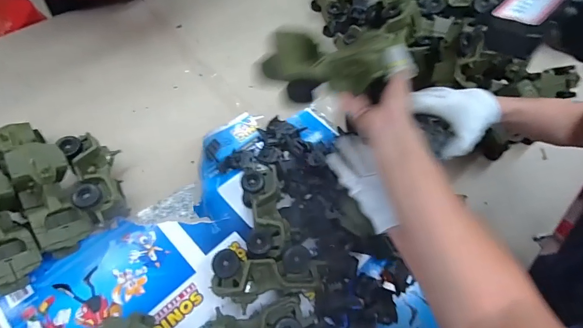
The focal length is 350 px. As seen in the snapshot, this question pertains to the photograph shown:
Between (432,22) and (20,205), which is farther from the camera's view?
(432,22)

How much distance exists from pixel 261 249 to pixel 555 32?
1.536ft

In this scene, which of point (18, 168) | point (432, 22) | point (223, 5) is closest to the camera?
point (18, 168)

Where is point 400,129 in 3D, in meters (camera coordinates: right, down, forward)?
(0.117, -0.037, 0.379)

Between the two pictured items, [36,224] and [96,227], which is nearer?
[36,224]

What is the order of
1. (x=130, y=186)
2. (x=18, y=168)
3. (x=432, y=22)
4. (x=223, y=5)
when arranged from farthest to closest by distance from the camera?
1. (x=223, y=5)
2. (x=432, y=22)
3. (x=130, y=186)
4. (x=18, y=168)

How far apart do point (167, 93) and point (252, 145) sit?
0.784ft

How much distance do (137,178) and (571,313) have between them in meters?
0.728

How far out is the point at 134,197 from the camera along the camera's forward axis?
0.698 m

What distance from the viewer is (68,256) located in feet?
2.055

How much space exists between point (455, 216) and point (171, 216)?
51.5 cm

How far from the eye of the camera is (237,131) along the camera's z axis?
30.09 inches

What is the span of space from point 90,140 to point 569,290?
0.782m

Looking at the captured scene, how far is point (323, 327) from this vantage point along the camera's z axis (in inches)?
22.11

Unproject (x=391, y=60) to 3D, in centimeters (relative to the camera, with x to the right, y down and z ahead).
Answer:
(12.4, -12.9, 43.8)

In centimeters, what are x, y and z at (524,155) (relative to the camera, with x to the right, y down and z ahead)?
(54.5, -2.1, 82.2)

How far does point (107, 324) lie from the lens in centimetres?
50.8

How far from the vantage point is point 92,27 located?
0.837 meters

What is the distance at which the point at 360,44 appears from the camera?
1.416 feet

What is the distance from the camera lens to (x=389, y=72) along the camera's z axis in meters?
0.415

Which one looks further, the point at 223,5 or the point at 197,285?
the point at 223,5

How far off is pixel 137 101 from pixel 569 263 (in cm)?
82.1

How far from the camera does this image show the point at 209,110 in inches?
32.14
